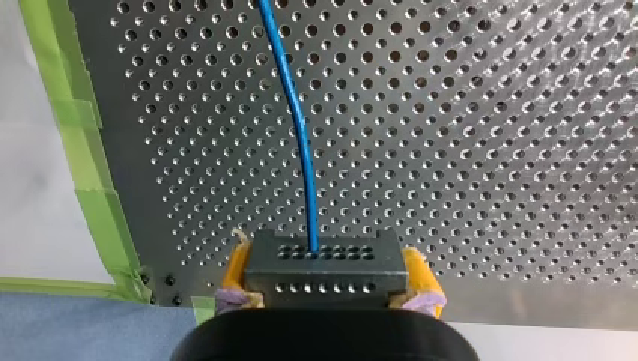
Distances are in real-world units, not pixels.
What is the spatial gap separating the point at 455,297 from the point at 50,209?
1.374ft

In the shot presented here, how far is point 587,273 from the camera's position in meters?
0.424

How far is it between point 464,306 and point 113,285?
38.6cm

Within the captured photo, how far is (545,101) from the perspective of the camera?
34.1 centimetres

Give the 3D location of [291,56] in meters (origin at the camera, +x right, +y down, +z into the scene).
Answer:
(-0.023, -0.105, 0.347)

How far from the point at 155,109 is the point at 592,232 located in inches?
15.42

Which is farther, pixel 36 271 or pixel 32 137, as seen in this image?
pixel 36 271

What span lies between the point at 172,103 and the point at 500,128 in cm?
26.7

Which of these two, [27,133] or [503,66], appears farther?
[27,133]

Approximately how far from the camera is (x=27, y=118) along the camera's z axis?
1.327ft

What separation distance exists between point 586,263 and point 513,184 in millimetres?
114

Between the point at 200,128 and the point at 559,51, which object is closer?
the point at 559,51

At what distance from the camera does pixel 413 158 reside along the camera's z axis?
0.379 m

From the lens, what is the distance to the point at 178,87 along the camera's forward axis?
0.369 meters

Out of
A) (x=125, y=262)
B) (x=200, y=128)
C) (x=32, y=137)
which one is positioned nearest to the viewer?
(x=200, y=128)

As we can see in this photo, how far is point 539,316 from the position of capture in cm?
45.9

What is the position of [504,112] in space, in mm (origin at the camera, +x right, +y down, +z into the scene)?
(141, -62, 349)

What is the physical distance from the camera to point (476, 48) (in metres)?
0.326

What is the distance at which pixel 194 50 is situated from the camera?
0.350 meters

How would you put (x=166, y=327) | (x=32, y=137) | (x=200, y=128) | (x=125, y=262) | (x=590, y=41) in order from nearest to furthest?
(x=590, y=41), (x=200, y=128), (x=32, y=137), (x=125, y=262), (x=166, y=327)

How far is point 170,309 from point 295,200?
28.0cm

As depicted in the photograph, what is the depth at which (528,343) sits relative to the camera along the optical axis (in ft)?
1.589

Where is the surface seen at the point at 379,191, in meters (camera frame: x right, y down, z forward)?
(0.052, -0.001, 0.400)
